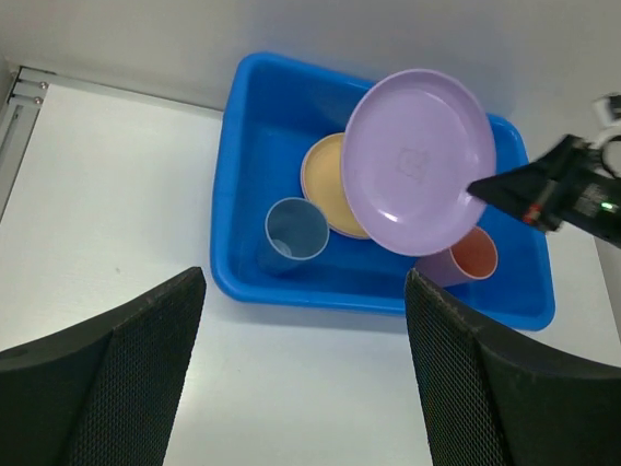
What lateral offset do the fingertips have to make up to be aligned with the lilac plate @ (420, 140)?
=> 11.8 cm right
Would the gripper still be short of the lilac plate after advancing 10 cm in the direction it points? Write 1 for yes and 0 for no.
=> 1
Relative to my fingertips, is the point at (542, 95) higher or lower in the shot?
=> higher
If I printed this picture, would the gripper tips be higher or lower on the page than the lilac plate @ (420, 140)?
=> lower
